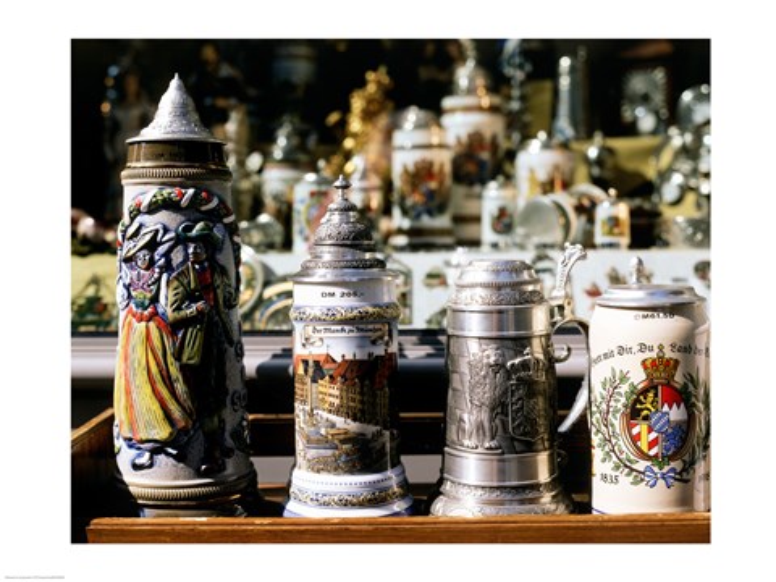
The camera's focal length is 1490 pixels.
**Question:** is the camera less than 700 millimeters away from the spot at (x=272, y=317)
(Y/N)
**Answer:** N

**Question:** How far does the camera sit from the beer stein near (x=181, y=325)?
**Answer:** about 1119 millimeters

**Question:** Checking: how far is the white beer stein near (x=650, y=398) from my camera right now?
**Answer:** about 1104 millimeters

